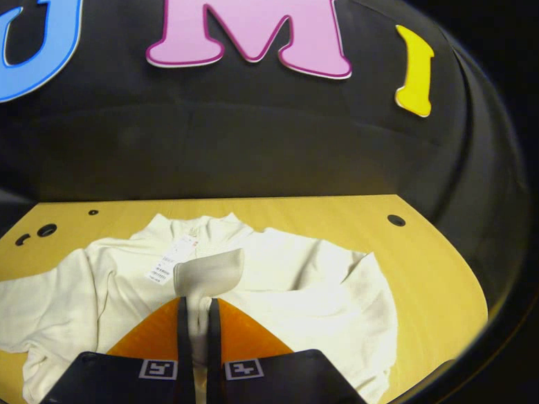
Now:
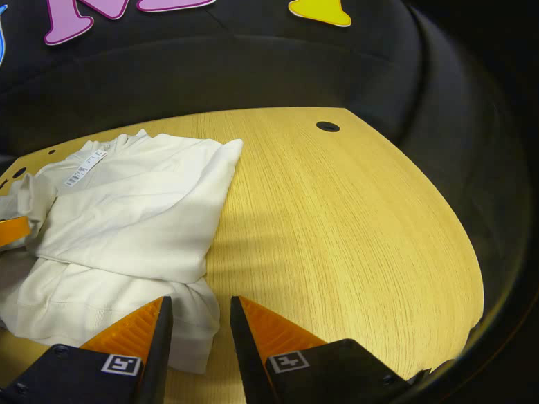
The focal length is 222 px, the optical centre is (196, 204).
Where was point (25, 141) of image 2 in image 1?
[55, 186]
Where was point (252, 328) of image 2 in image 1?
on the gripper
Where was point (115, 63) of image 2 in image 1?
[223, 123]
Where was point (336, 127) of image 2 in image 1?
[402, 221]
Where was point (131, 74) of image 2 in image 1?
[236, 141]
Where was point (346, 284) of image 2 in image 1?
[432, 350]
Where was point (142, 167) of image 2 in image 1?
[267, 271]
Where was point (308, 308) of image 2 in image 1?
out of view
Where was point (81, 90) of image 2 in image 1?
[164, 144]
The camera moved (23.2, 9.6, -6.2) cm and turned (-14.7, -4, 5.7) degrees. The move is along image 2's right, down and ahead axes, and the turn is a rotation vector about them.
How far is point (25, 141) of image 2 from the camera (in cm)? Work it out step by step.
In image 1: (55, 186)
Lens distortion: too large to triangulate
Estimated depth ≈ 54.5 cm
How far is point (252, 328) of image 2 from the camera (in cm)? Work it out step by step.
In image 1: it moves with the camera, so can't triangulate
Estimated depth ≈ 9.9 cm
